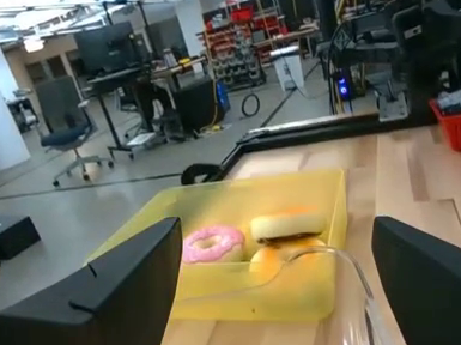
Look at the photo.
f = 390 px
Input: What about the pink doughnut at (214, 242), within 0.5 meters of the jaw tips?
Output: yes
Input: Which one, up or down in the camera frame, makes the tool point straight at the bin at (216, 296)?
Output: down
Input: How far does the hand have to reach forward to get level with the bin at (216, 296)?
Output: 0.194 meters
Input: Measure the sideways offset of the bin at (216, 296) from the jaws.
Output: left: 0.036 meters
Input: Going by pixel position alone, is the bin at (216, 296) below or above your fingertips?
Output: below
